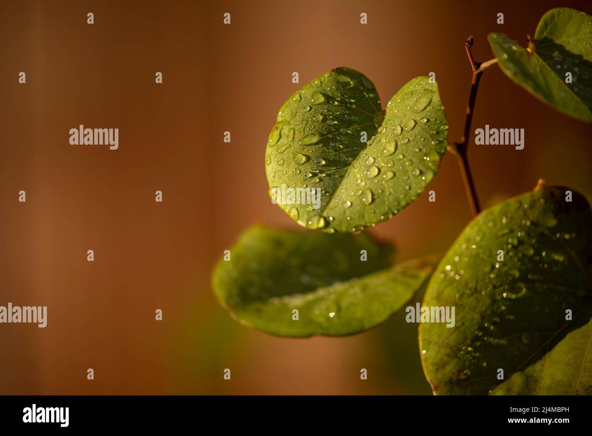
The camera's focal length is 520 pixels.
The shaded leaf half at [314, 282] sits 17.1 cm from the camera.
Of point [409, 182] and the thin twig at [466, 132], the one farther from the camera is the thin twig at [466, 132].
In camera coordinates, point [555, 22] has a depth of 12.0 cm.
